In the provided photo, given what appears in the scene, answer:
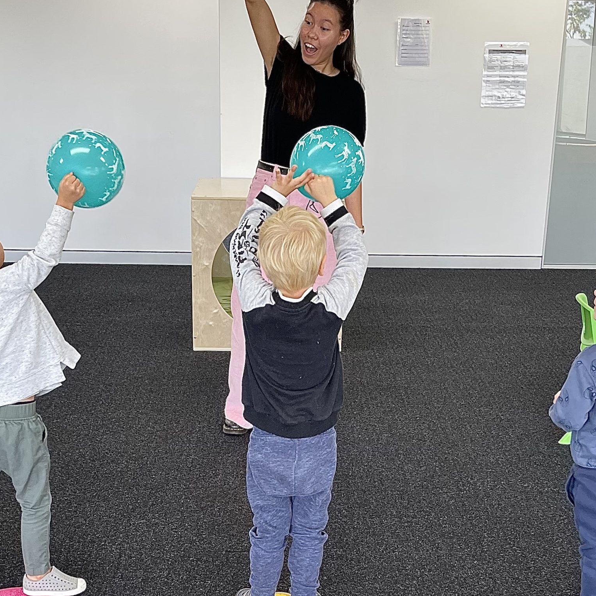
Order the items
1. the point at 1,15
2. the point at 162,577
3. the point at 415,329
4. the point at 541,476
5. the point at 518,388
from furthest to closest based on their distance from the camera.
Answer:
the point at 1,15 > the point at 415,329 > the point at 518,388 > the point at 541,476 > the point at 162,577

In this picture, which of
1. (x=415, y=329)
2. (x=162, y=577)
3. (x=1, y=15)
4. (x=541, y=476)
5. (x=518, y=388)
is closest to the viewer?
(x=162, y=577)

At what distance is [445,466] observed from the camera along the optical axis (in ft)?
10.1

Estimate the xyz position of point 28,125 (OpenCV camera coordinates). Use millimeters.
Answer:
(-1949, -1248, 5709)

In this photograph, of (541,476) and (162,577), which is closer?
(162,577)

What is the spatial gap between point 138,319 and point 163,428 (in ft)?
4.94

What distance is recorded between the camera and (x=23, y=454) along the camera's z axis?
6.74 ft

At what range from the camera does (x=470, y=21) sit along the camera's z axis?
18.3 ft

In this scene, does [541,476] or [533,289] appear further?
[533,289]

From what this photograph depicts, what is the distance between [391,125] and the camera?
576 cm

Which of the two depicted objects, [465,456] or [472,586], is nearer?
[472,586]

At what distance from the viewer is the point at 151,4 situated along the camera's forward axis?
5504mm

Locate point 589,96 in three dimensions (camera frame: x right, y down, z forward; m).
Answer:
(2.12, -1.47, 5.78)

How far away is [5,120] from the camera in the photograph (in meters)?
5.70

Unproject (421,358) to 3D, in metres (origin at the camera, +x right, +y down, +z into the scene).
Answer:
(0.64, 0.31, 4.18)

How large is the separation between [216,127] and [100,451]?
321 centimetres

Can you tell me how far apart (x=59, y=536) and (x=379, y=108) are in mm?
4054

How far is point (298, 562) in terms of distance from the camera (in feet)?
6.78

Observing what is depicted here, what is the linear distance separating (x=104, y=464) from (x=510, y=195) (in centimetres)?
398

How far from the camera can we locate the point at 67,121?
571 centimetres

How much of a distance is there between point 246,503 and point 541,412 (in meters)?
1.52

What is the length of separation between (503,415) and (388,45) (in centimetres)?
311

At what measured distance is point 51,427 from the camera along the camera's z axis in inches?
130
